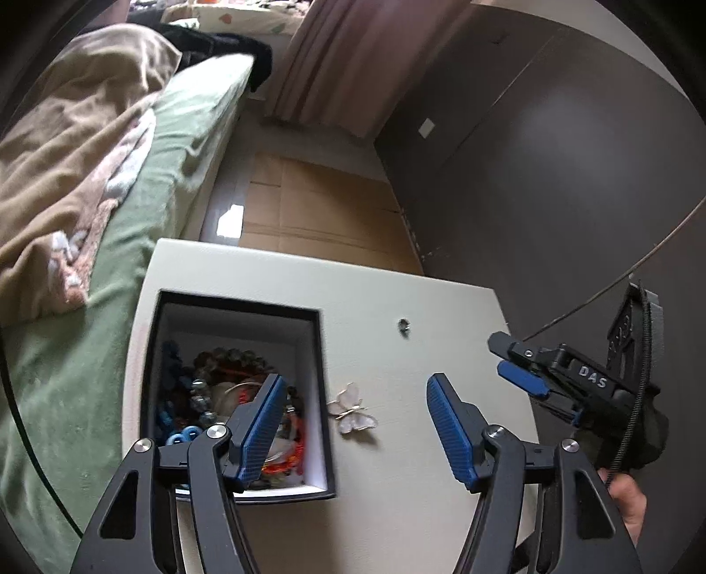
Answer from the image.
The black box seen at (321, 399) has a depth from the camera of 0.146 m.
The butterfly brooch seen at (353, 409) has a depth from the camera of 0.206 m.
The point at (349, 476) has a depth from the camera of 0.176 m.
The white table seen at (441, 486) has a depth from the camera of 0.199 m.
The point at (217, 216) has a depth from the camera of 0.758 m.
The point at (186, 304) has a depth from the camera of 0.139 m.
